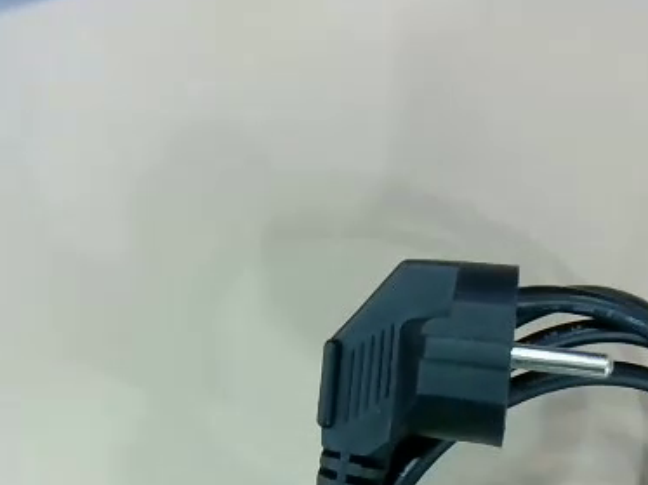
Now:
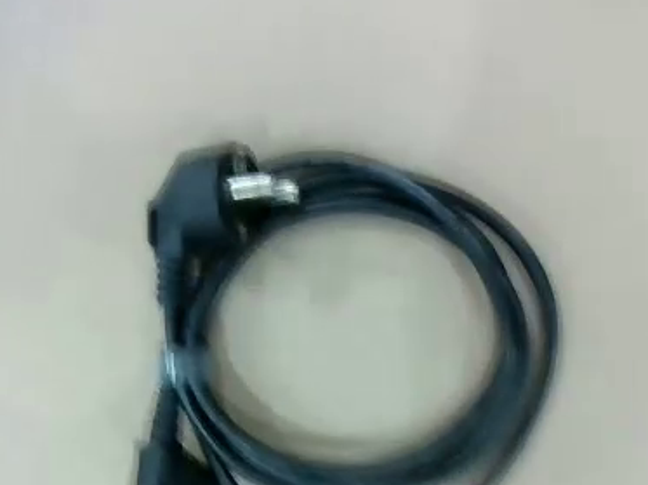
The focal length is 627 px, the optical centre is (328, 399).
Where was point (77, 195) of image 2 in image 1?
[39, 362]
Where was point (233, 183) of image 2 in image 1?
moved
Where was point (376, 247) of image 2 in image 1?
hidden
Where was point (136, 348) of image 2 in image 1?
out of view
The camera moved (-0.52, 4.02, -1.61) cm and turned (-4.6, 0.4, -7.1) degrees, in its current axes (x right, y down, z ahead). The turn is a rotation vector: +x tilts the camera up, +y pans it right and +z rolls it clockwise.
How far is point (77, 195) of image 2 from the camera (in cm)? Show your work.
In image 1: (39, 362)
Lens distortion: too large to triangulate
Estimated depth ~ 24.3 cm
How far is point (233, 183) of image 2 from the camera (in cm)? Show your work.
In image 1: it moved, so can't triangulate
Estimated depth ~ 20.8 cm
